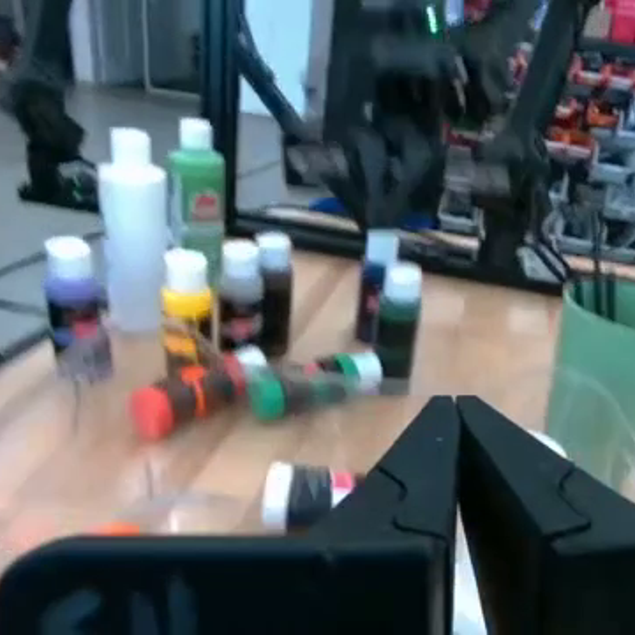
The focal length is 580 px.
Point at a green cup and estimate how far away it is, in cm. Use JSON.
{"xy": [630, 360], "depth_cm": 32.3}
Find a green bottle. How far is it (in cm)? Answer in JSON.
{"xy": [194, 159], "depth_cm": 51.5}
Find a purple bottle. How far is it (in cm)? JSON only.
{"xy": [82, 343], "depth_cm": 40.7}
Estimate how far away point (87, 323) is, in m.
0.404
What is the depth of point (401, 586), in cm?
3.5
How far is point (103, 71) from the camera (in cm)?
467.8
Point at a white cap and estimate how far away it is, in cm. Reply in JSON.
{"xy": [66, 247], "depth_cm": 38.9}
